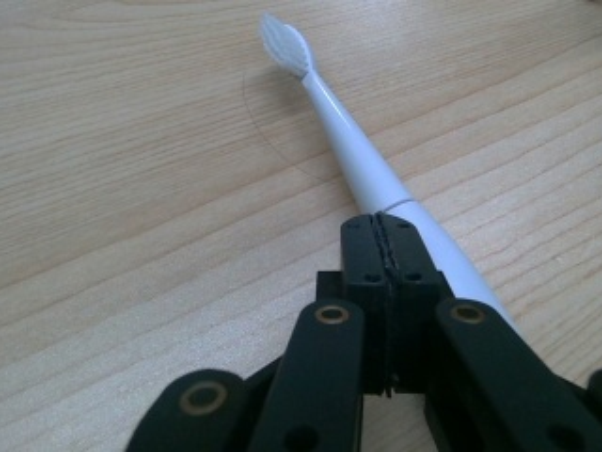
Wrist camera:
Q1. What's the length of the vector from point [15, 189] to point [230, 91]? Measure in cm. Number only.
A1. 7.7

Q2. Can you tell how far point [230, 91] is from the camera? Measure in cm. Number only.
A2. 15.2

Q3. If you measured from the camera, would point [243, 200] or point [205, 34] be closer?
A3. point [243, 200]

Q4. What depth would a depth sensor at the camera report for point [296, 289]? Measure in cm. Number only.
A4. 12.2

